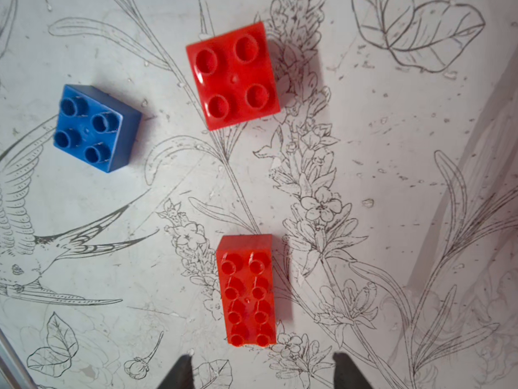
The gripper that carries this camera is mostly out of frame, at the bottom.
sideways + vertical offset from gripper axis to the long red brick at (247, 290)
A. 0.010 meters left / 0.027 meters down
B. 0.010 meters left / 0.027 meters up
A
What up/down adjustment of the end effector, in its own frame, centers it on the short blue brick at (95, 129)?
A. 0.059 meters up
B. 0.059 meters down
A
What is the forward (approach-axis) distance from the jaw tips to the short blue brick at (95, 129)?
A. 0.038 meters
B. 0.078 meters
B
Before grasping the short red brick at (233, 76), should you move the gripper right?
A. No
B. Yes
A
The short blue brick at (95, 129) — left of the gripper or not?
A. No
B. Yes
B
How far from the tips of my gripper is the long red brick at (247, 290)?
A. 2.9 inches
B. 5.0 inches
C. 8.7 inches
A
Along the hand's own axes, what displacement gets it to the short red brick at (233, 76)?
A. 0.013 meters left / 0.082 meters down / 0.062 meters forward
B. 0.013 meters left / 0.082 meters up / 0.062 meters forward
B
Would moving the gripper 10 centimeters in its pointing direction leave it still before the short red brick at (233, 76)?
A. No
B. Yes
A
